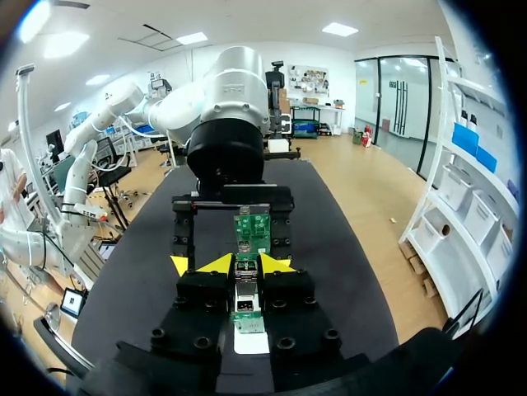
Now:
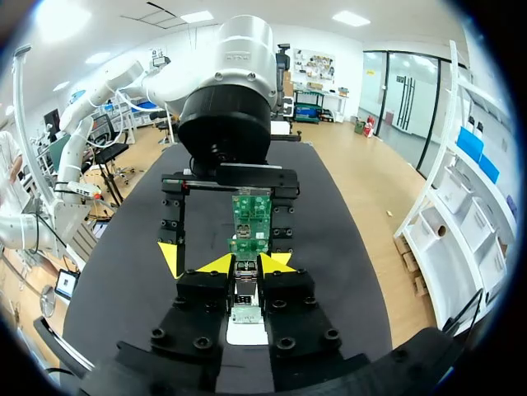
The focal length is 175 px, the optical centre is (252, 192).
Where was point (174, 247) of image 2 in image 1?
[186, 259]
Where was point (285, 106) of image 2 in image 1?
[283, 123]
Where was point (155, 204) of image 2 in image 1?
[164, 224]
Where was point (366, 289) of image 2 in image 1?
[367, 293]
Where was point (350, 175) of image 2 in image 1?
[351, 186]
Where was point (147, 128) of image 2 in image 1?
[149, 151]
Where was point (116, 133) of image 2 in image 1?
[118, 156]
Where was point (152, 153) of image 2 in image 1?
[155, 176]
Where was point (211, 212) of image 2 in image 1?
[216, 231]
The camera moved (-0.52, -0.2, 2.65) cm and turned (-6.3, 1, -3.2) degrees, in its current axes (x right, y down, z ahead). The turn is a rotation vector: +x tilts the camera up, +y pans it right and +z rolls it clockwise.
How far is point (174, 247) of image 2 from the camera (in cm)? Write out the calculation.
In image 1: (186, 259)
Lens distortion: too large to triangulate
Depth by eye ≈ 15.2 cm
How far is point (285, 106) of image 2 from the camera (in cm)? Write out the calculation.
In image 1: (283, 123)
Lens distortion: too large to triangulate
Depth by eye ≈ 244.3 cm
